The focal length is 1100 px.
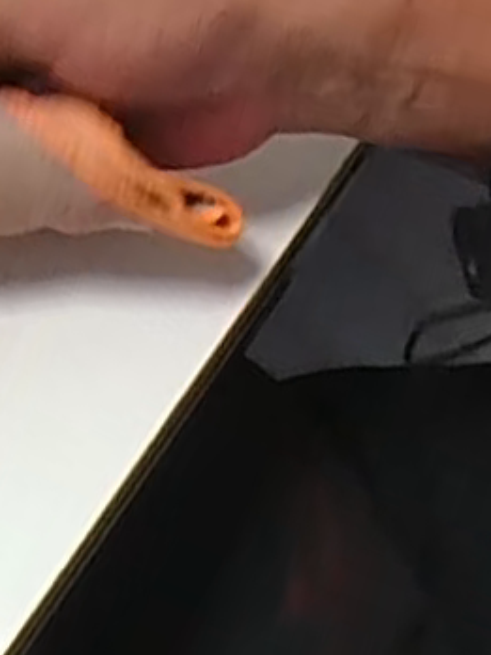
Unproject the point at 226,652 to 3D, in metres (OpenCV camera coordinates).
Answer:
(-0.008, 0.135, 0.467)

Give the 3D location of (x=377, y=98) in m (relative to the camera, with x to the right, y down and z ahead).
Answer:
(0.037, -0.064, 0.308)

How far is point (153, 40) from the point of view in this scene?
26.8 cm

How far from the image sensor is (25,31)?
0.873 feet

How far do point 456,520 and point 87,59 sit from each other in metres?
0.31

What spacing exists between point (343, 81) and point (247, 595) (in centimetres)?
25.6

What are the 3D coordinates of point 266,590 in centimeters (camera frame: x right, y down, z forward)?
(0.9, 11.2, 47.5)

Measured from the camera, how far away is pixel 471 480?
1.723ft

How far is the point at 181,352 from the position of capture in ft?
1.13

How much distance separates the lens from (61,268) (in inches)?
13.69

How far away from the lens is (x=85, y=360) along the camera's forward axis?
343 millimetres

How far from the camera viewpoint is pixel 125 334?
34.6cm

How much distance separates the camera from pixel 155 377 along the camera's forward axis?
34.3cm

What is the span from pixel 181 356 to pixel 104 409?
0.094 feet

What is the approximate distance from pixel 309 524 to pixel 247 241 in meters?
0.19

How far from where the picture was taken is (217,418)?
0.54 m

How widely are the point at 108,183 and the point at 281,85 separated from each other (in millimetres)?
54

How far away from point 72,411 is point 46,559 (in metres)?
0.05
